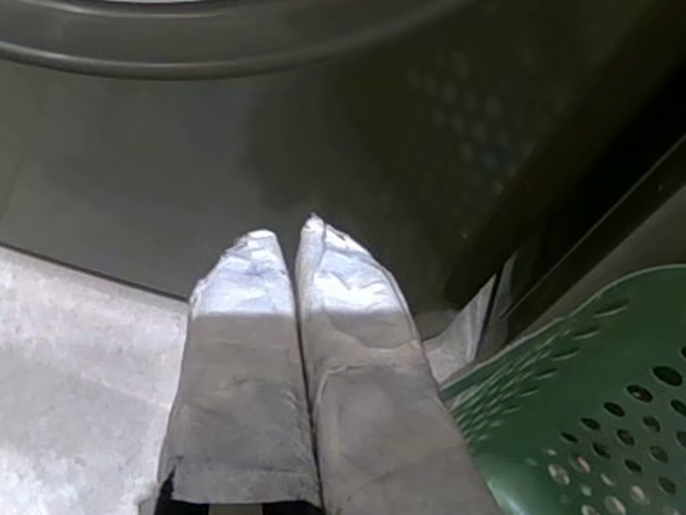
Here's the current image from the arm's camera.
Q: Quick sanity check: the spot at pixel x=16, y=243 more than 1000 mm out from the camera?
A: no
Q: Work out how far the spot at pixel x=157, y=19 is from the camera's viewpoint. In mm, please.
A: 459 mm
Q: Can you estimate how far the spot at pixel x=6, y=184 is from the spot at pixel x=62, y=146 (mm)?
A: 90 mm
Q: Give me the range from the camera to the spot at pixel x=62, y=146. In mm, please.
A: 555 mm
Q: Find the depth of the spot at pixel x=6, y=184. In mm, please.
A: 619 mm
